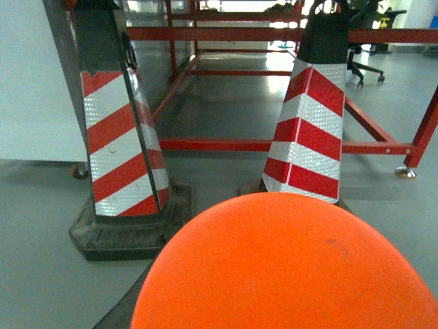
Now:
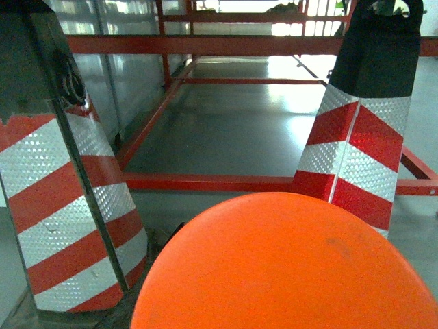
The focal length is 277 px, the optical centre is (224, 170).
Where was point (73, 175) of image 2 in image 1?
[130, 112]
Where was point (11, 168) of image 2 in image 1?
[92, 107]
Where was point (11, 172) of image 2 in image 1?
[92, 110]
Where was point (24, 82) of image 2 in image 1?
[106, 51]
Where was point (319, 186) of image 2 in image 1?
[289, 129]
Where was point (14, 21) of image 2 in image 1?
[104, 15]
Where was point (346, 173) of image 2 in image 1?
[306, 115]
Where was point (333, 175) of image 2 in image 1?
[298, 118]
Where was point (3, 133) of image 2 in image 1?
[90, 83]
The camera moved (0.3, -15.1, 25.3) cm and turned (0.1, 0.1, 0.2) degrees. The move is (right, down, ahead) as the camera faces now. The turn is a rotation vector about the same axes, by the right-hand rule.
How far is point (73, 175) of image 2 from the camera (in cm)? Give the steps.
In image 1: (130, 112)
Lens distortion: small
Corrected for the turn = (130, 112) rotated by (-0.1, -0.1, -0.2) degrees = (129, 113)
Parallax in y = 113 - 175 = -62 px
Pixels from centre = 113 - 170 = -57 px
Depth = (focal length * move down - pixels from centre * move ahead) / parallax = (277 * (-15.1) - (-57) * 25.3) / (-62) = (-4182.7 - (-1442.1)) / (-62) = -2740.6 / (-62) = 44.2 cm
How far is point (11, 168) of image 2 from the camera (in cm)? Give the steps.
In image 1: (92, 107)
Lens distortion: small
Corrected for the turn = (92, 107) rotated by (-0.1, -0.1, -0.2) degrees = (91, 108)
Parallax in x = 91 - 11 = 80 px
Pixels from centre = 91 - 224 = -133 px
Depth = (focal length * move right - pixels from centre * move ahead) / parallax = (277 * 0.3 - (-133) * 25.3) / 80 = (83.1 - (-3364.9)) / 80 = 3448 / 80 = 43.1 cm
